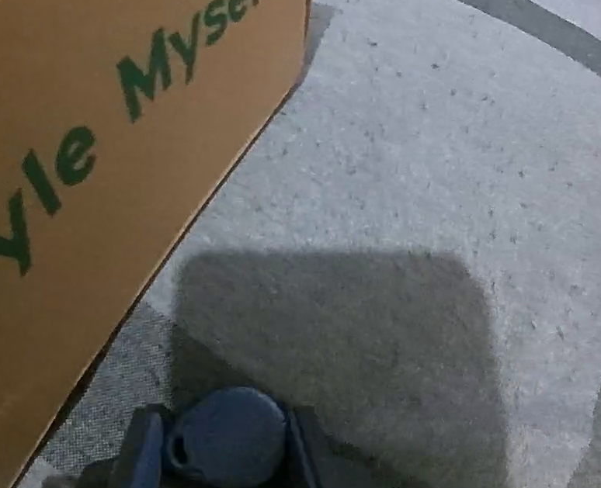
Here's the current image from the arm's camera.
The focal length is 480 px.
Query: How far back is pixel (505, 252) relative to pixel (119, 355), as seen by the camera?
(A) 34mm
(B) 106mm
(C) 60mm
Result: A
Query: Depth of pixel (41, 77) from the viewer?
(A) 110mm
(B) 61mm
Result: B
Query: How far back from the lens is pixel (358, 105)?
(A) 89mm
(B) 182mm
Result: B
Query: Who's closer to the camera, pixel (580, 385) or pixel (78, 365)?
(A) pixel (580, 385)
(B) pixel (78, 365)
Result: B
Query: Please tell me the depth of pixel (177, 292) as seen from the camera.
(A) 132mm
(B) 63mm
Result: A
